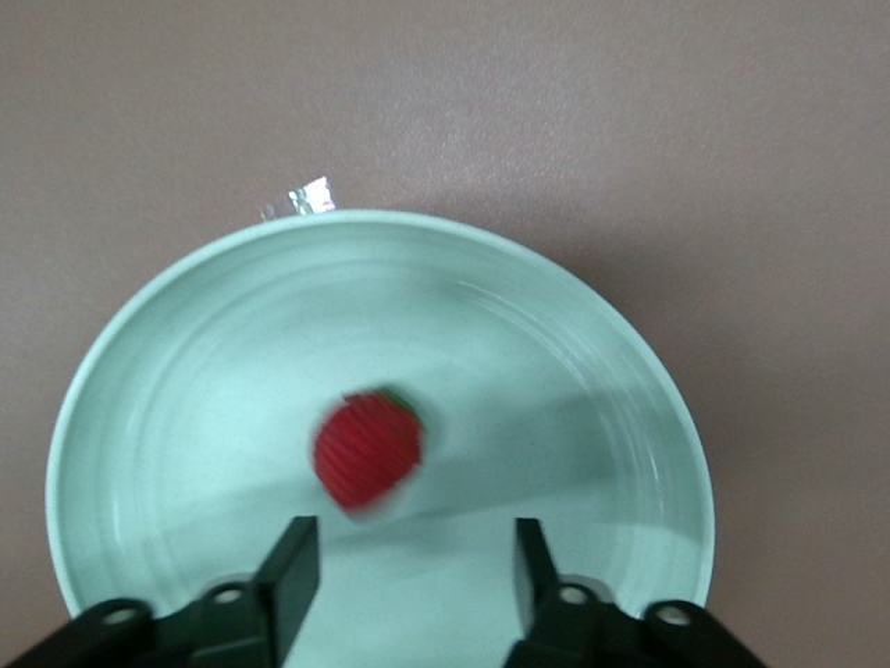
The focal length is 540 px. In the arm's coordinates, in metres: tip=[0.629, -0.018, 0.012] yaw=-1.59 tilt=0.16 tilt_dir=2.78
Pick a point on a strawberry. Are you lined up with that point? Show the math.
Strawberry: at (366, 451)
Spot straight below the gripper: (420, 515)
Gap right in the picture ≈ -0.013 m
Gap up in the picture ≈ 0.032 m
Picture right, in the arm's axes = (cos(yaw), sin(yaw)) = (cos(-1.59), sin(-1.59)) = (-0.019, -1.000)
Picture up, in the arm's axes = (-sin(yaw), cos(yaw)) = (1.000, -0.019)
Move = gap right × picture right + gap up × picture up = -0.013 × (-0.019, -1.000) + 0.032 × (1.000, -0.019) = (0.032, 0.012) m
Goal = tip + move = (0.629, -0.018) + (0.032, 0.012) = (0.661, -0.006) m
Length of the move = √(0.032² + 0.012²) = 0.034 m
Lined up (within 0.02 m)? 0.034 ≥ 0.02, so no
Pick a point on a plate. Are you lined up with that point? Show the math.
Plate: at (558, 420)
Spot straight below the gripper: (420, 515)
Gap right in the picture ≈ 0.045 m
Gap up in the picture ≈ 0.033 m
Picture right, in the arm's axes = (cos(yaw), sin(yaw)) = (cos(-1.59), sin(-1.59)) = (-0.019, -1.000)
Picture up, in the arm's axes = (-sin(yaw), cos(yaw)) = (1.000, -0.019)
Move = gap right × picture right + gap up × picture up = 0.045 × (-0.019, -1.000) + 0.033 × (1.000, -0.019) = (0.032, -0.046) m
Goal = tip + move = (0.629, -0.018) + (0.032, -0.046) = (0.661, -0.064) m
Length of the move = √(0.032² + (-0.046)²) = 0.056 m
Lined up (within 0.02 m)? 0.056 ≥ 0.02, so no
